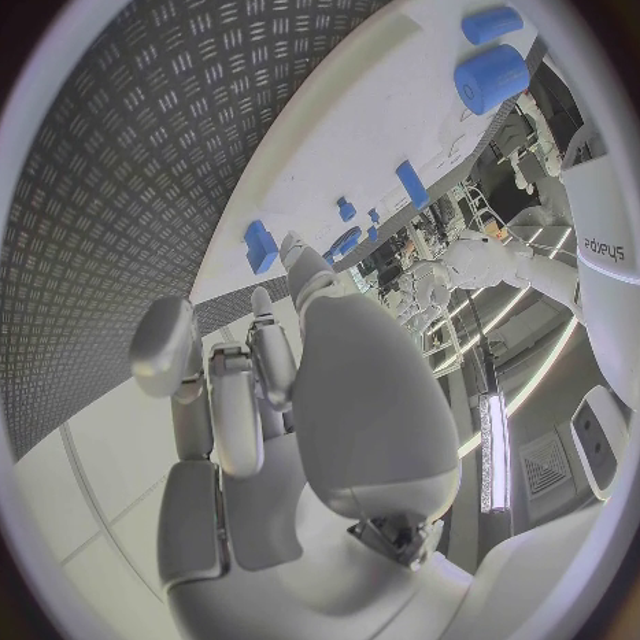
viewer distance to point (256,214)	11.2 centimetres
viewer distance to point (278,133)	6.8 centimetres
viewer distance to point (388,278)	209.2 centimetres
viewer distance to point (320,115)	6.5 centimetres
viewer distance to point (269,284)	28.1 centimetres
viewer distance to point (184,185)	6.2 centimetres
